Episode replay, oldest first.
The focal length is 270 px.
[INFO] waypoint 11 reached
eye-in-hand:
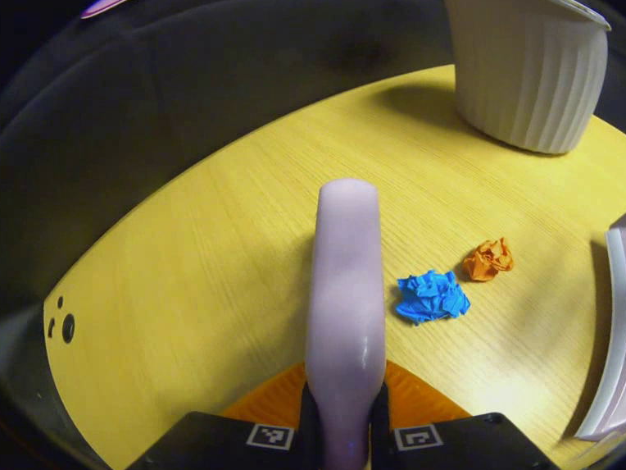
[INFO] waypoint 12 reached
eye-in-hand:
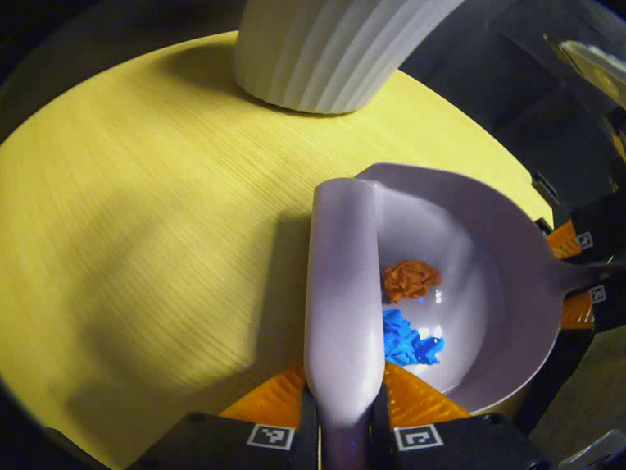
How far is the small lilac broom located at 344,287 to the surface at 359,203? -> Approx. 2.0 inches
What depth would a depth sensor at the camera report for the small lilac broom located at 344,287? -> Approx. 4.3 inches
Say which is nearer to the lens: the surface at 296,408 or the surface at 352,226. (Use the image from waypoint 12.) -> The surface at 296,408
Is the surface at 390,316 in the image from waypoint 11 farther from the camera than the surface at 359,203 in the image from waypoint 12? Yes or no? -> Yes
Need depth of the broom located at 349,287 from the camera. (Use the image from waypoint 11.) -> Approx. 4.6 inches
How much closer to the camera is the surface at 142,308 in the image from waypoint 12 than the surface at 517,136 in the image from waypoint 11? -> 2.6 inches
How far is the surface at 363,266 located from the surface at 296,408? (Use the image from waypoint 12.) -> Approx. 3.0 inches
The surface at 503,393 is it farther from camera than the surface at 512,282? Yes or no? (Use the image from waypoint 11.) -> No
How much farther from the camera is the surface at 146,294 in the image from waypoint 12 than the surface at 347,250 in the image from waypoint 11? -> 1.1 inches
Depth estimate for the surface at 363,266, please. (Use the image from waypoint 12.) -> Approx. 4.5 inches
